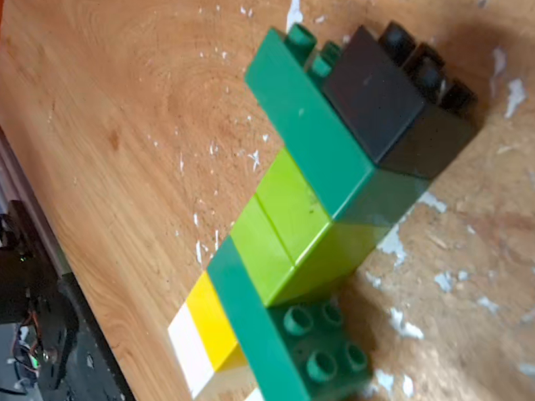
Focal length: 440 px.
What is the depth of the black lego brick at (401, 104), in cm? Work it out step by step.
Actual size ≈ 4.2 cm
Endpoints: (347, 44), (452, 159)
Apparent size = √((452 − 347)² + (159 − 44)²) = 156 px
Depth = focal length × actual size ÷ apparent size = 440 × 4.2 ÷ 156 = 11.8 cm
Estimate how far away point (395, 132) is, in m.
0.11
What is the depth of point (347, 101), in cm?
12.2
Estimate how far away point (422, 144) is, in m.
0.12
